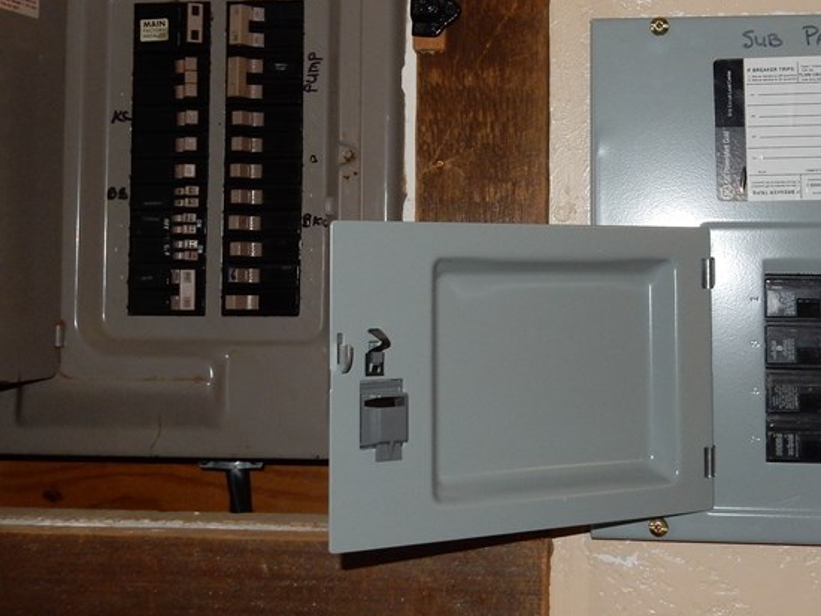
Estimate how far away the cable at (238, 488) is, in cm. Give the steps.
Opposite edges: (239, 462), (240, 514)
Actual span ≈ 3.9 cm
Span in pixels = √((240 − 239)² + (514 − 462)²) = 52 px
Focal length ≈ 1320 px
Depth = focal length × actual span / span in pixels = 1320 × 3.9 / 52 = 99.0 cm
